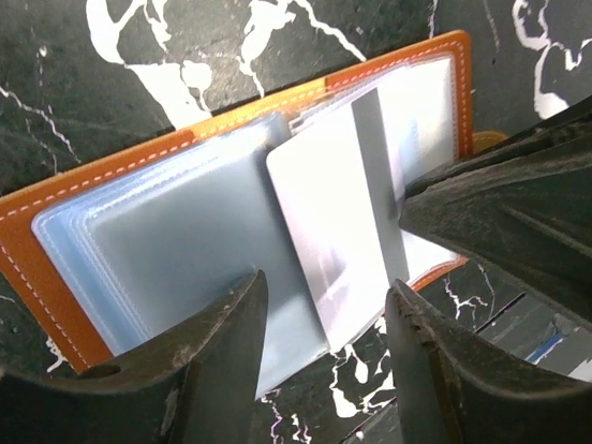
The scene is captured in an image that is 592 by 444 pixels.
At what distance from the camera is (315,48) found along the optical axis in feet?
0.464

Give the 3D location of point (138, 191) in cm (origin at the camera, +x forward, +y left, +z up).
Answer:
(12.8, 4.2, 0.8)

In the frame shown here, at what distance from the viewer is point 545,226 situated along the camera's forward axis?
0.439 ft

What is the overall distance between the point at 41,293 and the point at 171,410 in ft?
0.274

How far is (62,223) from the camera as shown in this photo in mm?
122

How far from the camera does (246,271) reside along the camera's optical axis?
152 mm

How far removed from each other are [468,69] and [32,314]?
16.2cm

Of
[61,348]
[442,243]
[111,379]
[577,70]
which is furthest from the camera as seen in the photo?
[577,70]

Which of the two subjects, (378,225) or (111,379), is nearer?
(111,379)

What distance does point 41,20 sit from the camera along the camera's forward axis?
10.9 centimetres

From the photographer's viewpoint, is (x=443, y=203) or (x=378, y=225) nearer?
(x=443, y=203)

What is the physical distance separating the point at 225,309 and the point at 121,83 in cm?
6.3

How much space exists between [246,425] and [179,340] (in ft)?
0.103

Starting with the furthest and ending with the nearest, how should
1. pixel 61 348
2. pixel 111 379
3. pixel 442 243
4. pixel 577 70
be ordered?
pixel 577 70
pixel 442 243
pixel 61 348
pixel 111 379

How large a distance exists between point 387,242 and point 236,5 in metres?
0.098

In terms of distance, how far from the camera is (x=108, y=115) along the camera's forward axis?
123mm

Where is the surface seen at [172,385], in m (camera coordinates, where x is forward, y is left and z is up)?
(0.065, 0.017, -0.023)

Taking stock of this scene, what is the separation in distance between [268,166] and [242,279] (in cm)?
3.5

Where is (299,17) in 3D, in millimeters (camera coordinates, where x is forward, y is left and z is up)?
(136, -1, 59)

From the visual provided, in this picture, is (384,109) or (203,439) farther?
(384,109)

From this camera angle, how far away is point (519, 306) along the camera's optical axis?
262 millimetres

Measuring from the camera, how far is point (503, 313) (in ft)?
0.845

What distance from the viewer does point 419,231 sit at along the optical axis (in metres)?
0.161
